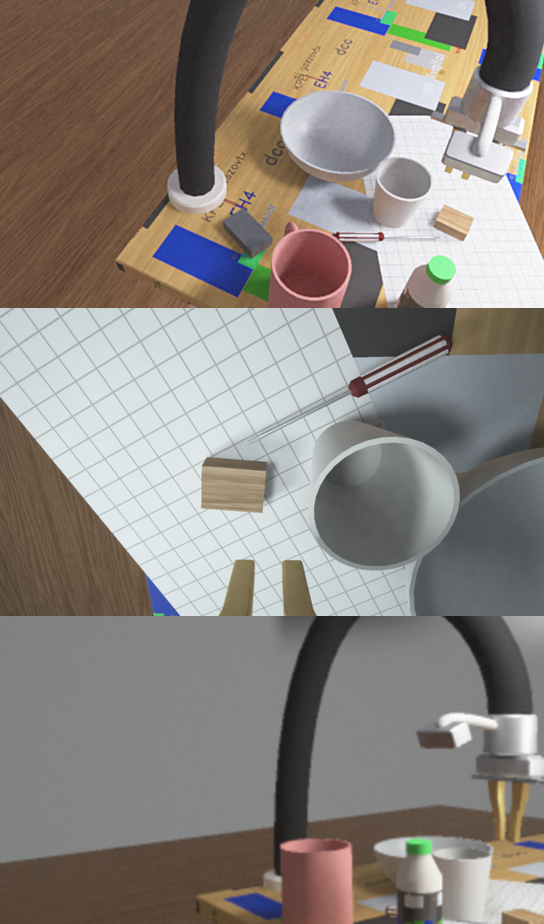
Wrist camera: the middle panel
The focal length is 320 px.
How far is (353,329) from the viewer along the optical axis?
0.726 feet

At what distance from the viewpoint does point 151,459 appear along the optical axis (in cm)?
25.4

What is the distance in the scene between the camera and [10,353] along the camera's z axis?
0.744ft

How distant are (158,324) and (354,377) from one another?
5.58 inches

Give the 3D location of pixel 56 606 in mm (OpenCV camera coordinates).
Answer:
(-822, 552, 1232)

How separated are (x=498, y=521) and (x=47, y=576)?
1.413 metres

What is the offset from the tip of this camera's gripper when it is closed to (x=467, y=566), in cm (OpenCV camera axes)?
(17.3, 4.1, 12.8)

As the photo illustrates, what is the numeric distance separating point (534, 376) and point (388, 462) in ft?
0.395

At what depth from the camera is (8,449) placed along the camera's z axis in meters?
1.012

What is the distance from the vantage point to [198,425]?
0.803 feet

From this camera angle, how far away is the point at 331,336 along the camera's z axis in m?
0.223

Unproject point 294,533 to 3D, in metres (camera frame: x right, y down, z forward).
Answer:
(0.020, 0.061, 0.278)

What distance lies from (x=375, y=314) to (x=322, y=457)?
110 millimetres

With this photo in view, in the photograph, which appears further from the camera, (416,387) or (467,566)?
(467,566)

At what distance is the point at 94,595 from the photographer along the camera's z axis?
3.981 feet

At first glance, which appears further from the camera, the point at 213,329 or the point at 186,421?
the point at 186,421

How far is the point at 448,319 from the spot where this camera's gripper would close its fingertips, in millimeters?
202

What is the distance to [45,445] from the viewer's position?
0.251 m

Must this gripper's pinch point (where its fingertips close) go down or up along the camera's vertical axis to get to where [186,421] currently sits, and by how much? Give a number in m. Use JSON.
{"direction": "up", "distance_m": 0.082}

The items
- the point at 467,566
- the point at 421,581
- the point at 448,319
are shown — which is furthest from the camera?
the point at 467,566

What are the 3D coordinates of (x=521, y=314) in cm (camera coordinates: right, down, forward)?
(16.8, -9.9, 21.8)

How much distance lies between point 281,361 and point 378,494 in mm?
119

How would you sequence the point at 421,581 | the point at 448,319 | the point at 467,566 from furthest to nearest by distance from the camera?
the point at 467,566 → the point at 421,581 → the point at 448,319

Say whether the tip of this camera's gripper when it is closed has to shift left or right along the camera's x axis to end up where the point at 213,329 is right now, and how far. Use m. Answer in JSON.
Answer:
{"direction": "left", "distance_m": 0.038}

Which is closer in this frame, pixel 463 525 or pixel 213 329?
pixel 213 329

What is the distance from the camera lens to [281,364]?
0.229 meters

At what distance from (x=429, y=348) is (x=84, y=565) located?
4.291ft
